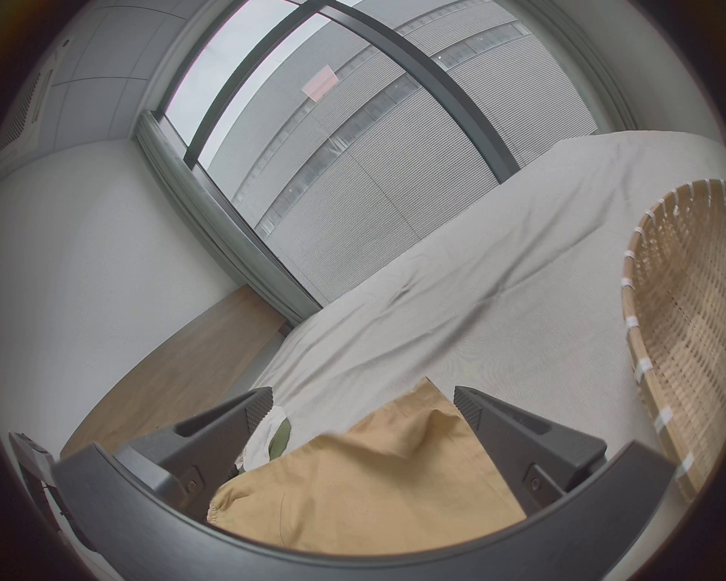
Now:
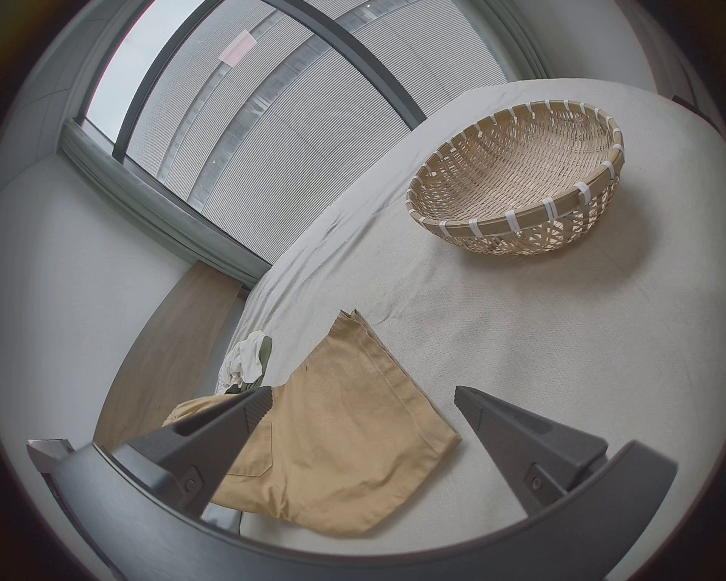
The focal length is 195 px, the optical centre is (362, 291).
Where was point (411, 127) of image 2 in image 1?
[500, 180]
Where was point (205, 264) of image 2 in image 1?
[252, 290]
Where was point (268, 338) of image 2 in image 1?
[287, 424]
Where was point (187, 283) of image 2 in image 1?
[229, 305]
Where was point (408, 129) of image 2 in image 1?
[496, 181]
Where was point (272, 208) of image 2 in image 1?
[334, 249]
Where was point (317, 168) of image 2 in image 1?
[390, 213]
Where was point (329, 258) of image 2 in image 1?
[396, 348]
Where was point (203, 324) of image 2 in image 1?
[231, 354]
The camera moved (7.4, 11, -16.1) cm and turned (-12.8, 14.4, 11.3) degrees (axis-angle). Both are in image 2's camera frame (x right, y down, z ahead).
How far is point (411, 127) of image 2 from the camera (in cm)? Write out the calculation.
Same point in image 1: (500, 180)
Lens distortion: too large to triangulate
Depth: about 91.8 cm
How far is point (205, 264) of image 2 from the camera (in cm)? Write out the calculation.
Same point in image 1: (252, 290)
Lens distortion: too large to triangulate
Depth: about 117.3 cm
